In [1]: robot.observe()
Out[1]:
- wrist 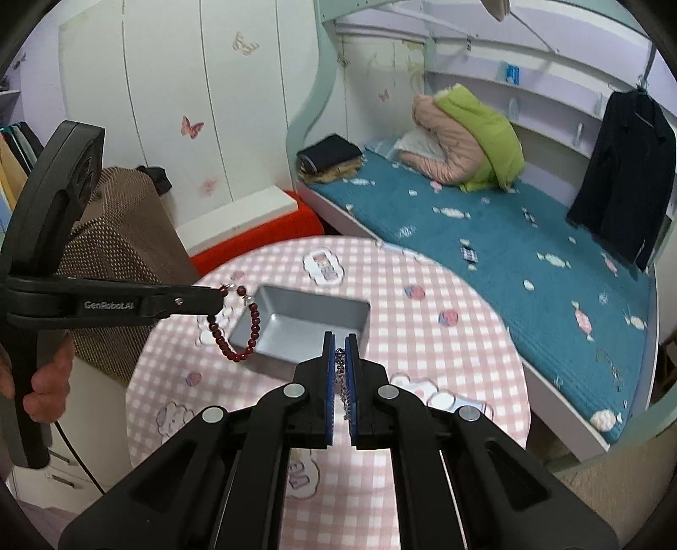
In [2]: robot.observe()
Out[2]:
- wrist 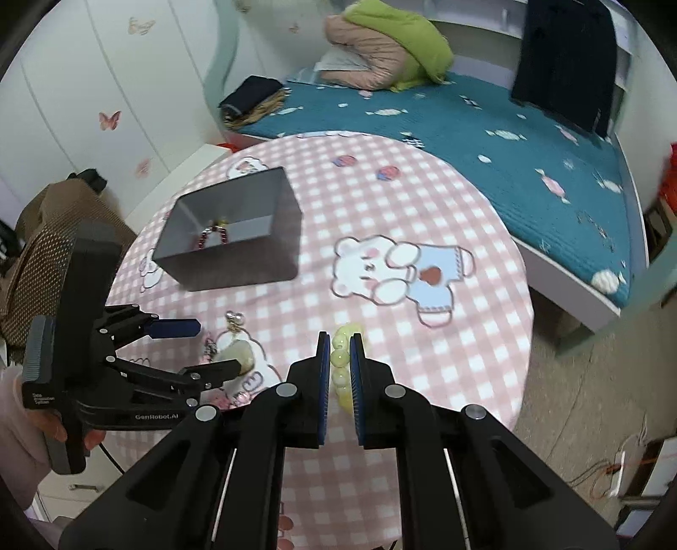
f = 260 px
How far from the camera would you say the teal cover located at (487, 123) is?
About 79.9 centimetres
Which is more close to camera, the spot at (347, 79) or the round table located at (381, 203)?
The round table located at (381, 203)
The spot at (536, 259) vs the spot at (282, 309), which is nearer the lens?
The spot at (282, 309)
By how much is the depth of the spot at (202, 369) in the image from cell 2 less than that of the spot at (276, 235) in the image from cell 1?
108.3 centimetres
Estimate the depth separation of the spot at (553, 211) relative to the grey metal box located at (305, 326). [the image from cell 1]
About 68.2 centimetres
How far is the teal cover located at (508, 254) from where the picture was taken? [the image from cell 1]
About 82.8 centimetres
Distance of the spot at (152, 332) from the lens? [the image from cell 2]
About 18.3 centimetres
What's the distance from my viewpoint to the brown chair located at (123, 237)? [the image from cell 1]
About 50.2 centimetres
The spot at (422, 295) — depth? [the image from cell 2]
About 21.6 centimetres
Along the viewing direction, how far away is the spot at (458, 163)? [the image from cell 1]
About 111.0 centimetres
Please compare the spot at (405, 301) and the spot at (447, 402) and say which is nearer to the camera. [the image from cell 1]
The spot at (447, 402)
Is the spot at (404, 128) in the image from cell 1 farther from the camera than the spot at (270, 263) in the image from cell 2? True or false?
True
